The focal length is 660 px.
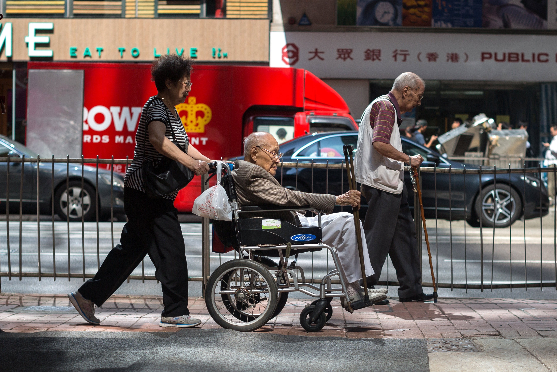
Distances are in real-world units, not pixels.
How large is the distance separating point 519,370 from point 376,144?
7.18ft

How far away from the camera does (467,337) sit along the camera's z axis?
168 inches

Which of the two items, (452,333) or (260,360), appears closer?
(260,360)

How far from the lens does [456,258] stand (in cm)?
852

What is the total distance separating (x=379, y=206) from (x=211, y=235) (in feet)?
12.5

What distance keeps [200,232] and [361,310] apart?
574 centimetres

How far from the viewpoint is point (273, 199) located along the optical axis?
14.3 ft

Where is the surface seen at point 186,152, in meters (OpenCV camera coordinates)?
(-0.63, -0.23, 4.57)

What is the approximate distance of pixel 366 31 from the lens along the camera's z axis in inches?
752

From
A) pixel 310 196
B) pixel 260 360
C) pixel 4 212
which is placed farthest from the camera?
pixel 4 212

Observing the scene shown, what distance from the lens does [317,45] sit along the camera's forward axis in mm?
19141

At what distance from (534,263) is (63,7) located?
16.0m

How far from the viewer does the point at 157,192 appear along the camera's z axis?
433cm

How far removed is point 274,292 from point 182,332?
2.15 ft

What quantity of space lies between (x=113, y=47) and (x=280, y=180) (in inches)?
498

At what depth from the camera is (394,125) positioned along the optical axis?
17.6 ft

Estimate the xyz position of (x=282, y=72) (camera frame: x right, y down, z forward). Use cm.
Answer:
(8, -220, 1291)

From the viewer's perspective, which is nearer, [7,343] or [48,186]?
[7,343]

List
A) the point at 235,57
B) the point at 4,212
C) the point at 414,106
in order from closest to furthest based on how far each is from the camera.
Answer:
1. the point at 414,106
2. the point at 4,212
3. the point at 235,57

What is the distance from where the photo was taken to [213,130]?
13047 millimetres

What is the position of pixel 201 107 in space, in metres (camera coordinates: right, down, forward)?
(-1.52, -1.54, 13.06)

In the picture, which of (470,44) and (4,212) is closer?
(4,212)

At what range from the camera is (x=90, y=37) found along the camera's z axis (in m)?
19.2
